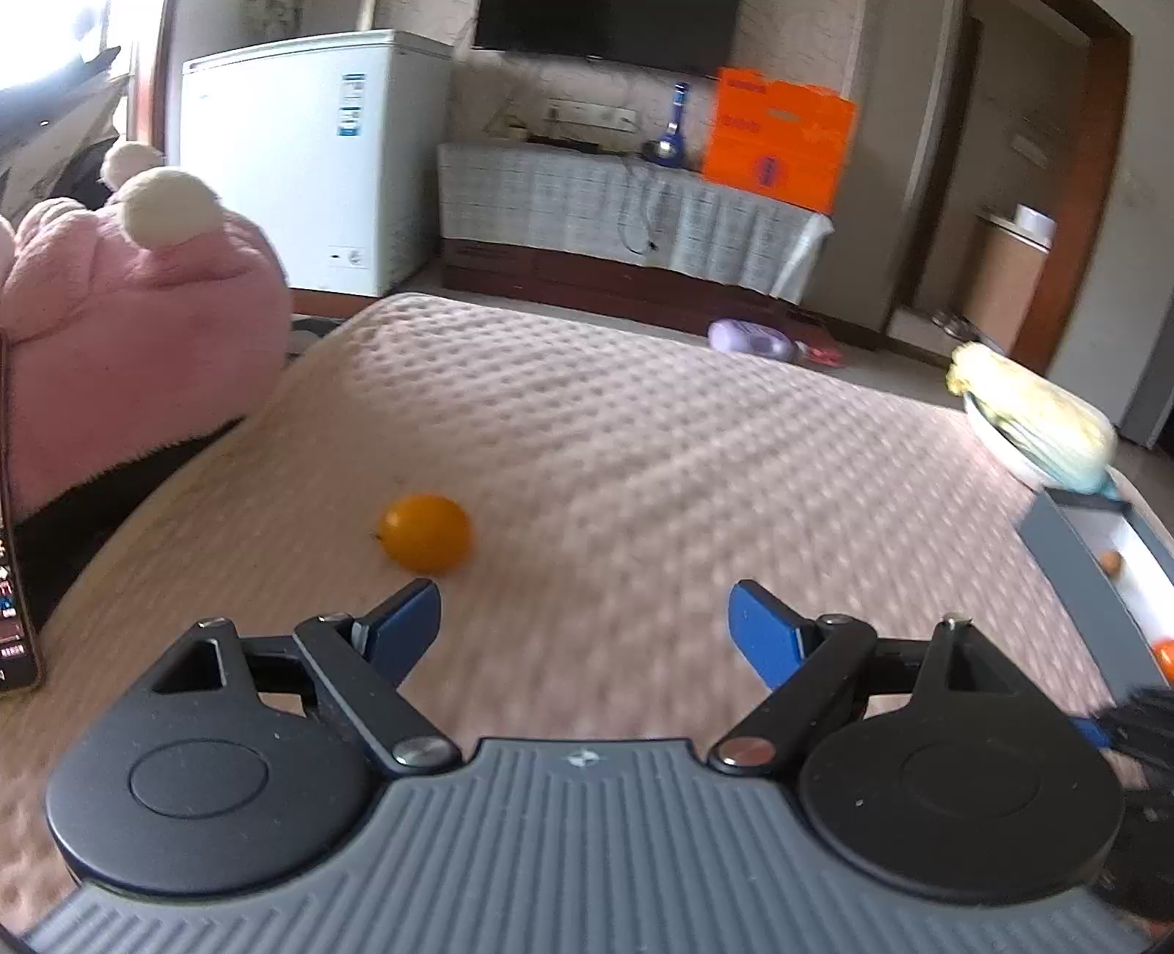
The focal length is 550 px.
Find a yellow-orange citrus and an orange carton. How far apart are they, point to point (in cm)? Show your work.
Yellow-orange citrus: pixel (426, 533), depth ~ 21.2 cm
Orange carton: pixel (778, 144), depth ~ 134.6 cm
Offset in the image plane ~ 114.7 cm
Depth offset = 134.6 - 21.2 = 113.4 cm
Total distance = sqrt(offset in the image plane**2 + depth offset**2) = sqrt(114.7**2 + 113.4**2) = 161.3 cm
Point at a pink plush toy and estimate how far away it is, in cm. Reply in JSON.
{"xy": [133, 323], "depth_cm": 19.0}
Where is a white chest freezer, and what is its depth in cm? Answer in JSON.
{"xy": [294, 155], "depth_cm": 129.8}
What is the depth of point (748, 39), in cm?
147.7
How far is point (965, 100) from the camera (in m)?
2.18
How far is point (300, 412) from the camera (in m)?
0.30
